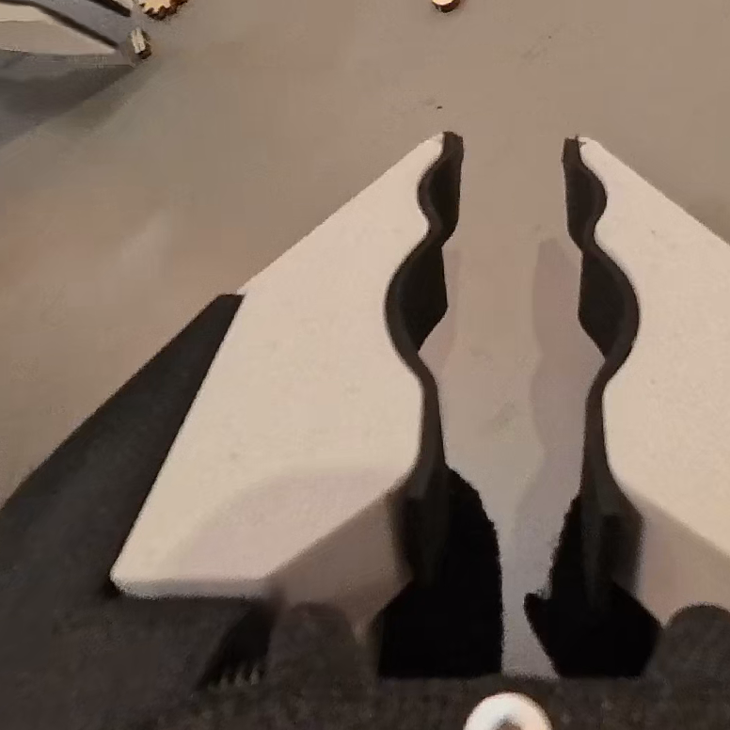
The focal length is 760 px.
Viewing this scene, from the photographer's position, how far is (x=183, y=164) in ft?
0.835

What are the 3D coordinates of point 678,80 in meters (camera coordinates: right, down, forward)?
(0.082, -0.075, 0.177)

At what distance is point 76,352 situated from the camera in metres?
0.258

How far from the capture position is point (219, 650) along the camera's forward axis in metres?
0.068

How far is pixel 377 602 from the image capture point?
0.081 metres

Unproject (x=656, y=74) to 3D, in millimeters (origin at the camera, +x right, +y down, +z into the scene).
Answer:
(77, -77, 180)

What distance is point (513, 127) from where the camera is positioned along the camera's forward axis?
0.199 m

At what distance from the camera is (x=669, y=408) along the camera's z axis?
0.076m

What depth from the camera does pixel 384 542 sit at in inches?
2.94

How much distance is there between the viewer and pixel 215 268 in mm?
239

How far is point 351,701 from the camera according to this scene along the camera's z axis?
0.191ft
